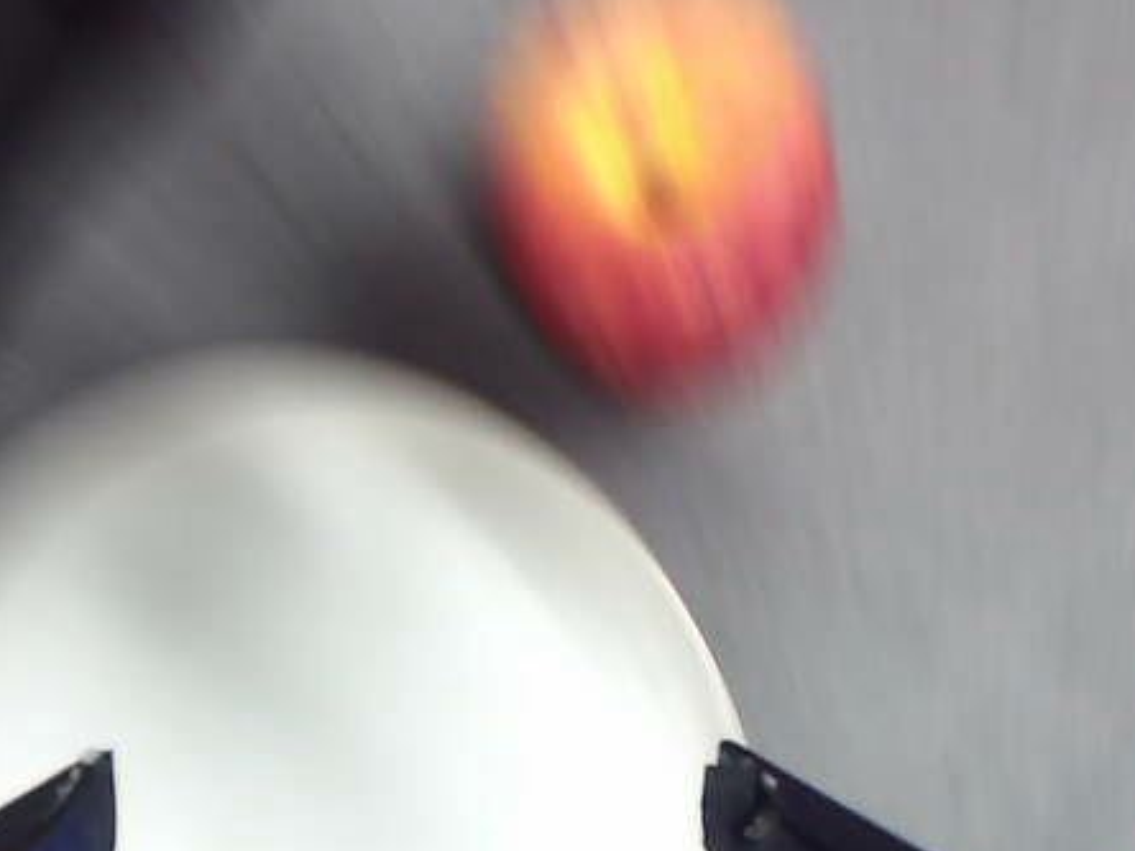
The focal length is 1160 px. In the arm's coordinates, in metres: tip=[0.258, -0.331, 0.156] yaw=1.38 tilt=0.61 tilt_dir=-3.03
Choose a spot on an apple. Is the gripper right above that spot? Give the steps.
Apple: at (665, 164)
Where the gripper would land: (550, 798)
Gap right in the image ≈ 0.034 m
Gap up in the image ≈ 0.124 m
Image right, in the arm's axes = (cos(yaw), sin(yaw)) = (cos(1.38), sin(1.38)) = (0.190, 0.982)
Image up, in the arm's axes = (-sin(yaw), cos(yaw)) = (-0.982, 0.190)
Move = gap right × image right + gap up × image up = 0.034 × (0.190, 0.982) + 0.124 × (-0.982, 0.190) = (-0.115, 0.057) m
Goal = tip + move = (0.258, -0.331) + (-0.115, 0.057) = (0.143, -0.274) m
Distance to move = √((-0.115)² + 0.057²) = 0.128 m
Lined up (within 0.02 m)? 0.128 ≥ 0.02, so no
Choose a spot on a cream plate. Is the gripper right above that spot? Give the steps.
Cream plate: at (297, 755)
Where the gripper would land: (550, 798)
Gap right in the image ≈ -0.062 m
Gap up in the image ≈ 0.011 m
Image right, in the arm's axes = (cos(yaw), sin(yaw)) = (cos(1.38), sin(1.38)) = (0.190, 0.982)
Image up, in the arm's axes = (-sin(yaw), cos(yaw)) = (-0.982, 0.190)
Move = gap right × image right + gap up × image up = -0.062 × (0.190, 0.982) + 0.011 × (-0.982, 0.190) = (-0.023, -0.059) m
Goal = tip + move = (0.258, -0.331) + (-0.023, -0.059) = (0.235, -0.390) m
Distance to move = √((-0.023)² + (-0.059)²) = 0.063 m
Lined up (within 0.02 m)? 0.063 ≥ 0.02, so no
